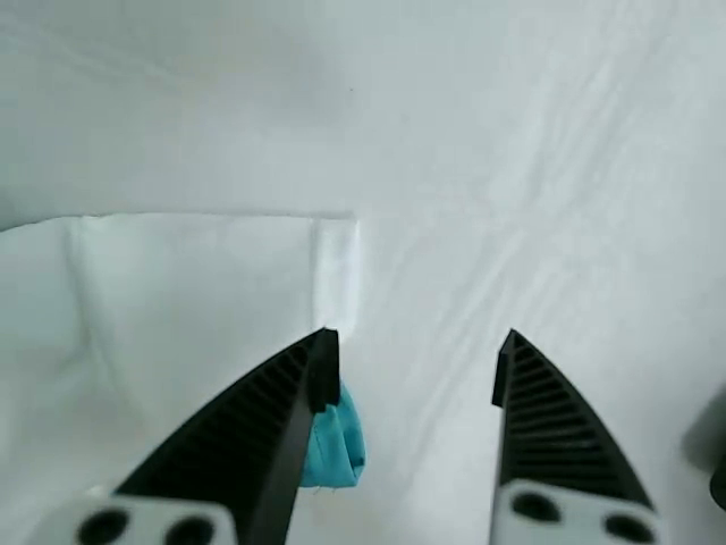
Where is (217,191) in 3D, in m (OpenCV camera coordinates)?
(-0.057, -0.032, 0.200)

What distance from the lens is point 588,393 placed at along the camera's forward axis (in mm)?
225

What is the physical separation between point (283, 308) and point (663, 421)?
0.574ft

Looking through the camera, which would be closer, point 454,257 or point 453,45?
point 453,45

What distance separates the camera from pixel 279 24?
0.594 feet

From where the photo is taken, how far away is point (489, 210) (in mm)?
200

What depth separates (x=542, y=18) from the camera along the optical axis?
0.587ft

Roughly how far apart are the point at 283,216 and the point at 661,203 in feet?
0.482

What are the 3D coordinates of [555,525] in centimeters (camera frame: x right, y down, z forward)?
(2.7, 3.5, 7.1)

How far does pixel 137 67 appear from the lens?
186 mm

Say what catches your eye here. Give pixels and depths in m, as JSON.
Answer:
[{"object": "desk", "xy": [511, 136], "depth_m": 0.191}]

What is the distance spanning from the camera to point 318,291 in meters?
0.211

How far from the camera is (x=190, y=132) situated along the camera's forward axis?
19.3cm

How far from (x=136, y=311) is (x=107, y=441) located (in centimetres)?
5.7

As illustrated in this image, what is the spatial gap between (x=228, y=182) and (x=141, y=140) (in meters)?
0.035

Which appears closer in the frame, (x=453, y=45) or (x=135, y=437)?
(x=453, y=45)

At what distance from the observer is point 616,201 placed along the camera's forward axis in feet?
0.651

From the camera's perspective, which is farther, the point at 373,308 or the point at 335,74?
the point at 373,308
